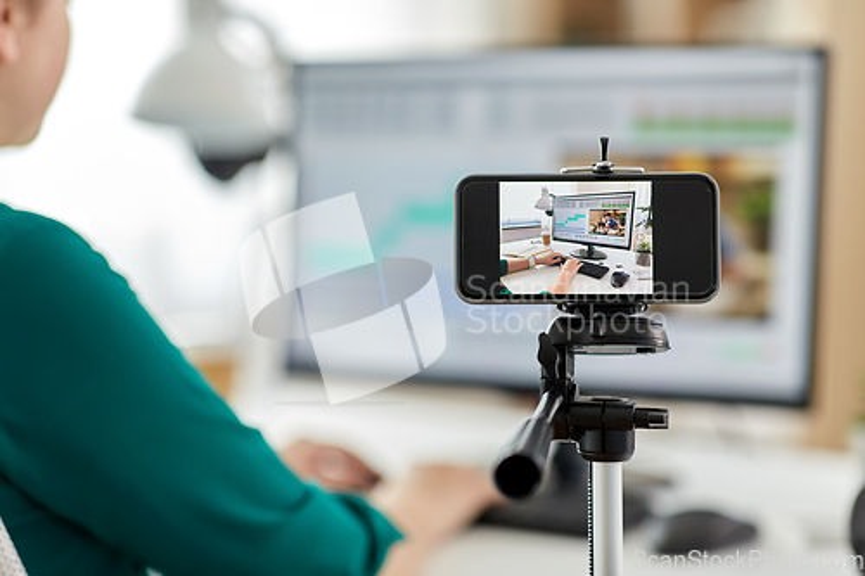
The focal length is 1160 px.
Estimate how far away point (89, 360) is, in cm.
75.0
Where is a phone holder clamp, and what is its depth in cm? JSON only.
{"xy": [604, 165], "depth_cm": 64.7}
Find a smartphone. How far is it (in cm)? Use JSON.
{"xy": [587, 239], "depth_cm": 66.9}
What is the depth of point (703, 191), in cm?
63.9
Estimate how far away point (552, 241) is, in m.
0.67
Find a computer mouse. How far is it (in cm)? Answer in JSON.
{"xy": [701, 531], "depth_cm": 104.3}
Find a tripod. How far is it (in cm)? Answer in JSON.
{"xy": [587, 414], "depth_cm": 64.7}
